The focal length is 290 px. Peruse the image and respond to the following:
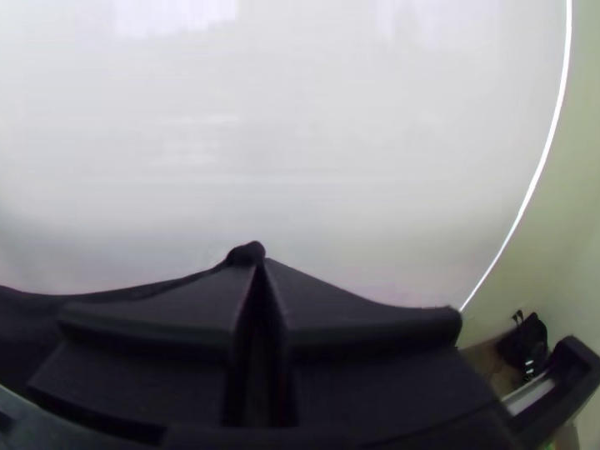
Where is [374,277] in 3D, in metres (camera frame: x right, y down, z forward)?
(0.166, 0.117, 0.615)

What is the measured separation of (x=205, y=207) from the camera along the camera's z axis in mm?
445

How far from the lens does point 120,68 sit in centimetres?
28.6

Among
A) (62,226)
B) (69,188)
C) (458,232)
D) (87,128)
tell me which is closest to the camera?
(87,128)

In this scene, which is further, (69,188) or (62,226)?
(62,226)

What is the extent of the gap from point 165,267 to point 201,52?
0.402 m

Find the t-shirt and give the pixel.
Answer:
(29, 312)

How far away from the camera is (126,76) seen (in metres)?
0.295

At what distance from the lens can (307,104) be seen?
0.365m

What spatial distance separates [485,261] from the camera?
0.682m

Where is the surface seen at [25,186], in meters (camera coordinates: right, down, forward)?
(-0.521, -0.056, 0.355)

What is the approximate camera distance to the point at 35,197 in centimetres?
37.4

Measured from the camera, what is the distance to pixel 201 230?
472mm

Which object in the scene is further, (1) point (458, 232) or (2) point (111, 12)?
(1) point (458, 232)

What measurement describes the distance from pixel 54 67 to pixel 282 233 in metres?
0.472

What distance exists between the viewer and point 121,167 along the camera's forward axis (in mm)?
377

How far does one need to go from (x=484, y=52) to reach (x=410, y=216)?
33.3 centimetres

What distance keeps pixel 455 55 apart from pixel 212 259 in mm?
550
